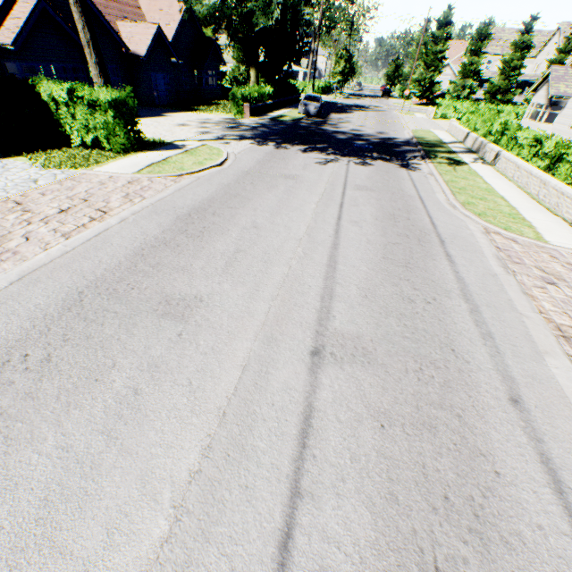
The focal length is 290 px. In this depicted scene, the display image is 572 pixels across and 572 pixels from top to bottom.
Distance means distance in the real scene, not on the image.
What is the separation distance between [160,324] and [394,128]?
26663 millimetres

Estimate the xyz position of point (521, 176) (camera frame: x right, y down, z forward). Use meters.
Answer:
(10.09, -4.69, 12.26)

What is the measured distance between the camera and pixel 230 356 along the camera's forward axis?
4.05 metres

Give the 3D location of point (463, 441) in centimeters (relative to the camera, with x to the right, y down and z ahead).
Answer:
(205, 180, 331)

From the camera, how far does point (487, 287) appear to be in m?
5.91

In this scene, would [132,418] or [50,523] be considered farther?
[132,418]

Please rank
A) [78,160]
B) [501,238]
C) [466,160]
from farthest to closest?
[466,160] → [78,160] → [501,238]

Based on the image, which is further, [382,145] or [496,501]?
[382,145]

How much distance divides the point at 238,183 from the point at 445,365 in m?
8.43

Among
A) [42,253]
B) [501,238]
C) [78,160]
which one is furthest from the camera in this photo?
[78,160]

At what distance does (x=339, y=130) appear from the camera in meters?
21.2

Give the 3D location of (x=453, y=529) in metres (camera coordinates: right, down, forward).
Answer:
(1.55, 2.26, 2.65)

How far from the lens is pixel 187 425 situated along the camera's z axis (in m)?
3.23

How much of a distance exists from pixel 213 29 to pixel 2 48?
96.5 ft

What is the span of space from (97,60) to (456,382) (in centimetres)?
1532

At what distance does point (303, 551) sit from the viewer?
2.45m

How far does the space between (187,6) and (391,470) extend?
30.7 metres

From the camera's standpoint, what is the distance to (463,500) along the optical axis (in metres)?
2.84

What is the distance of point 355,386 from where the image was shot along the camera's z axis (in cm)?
380

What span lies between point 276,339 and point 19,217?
274 inches

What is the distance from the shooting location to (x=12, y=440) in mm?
2969

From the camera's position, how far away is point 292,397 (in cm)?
361

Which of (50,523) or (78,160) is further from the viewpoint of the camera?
(78,160)
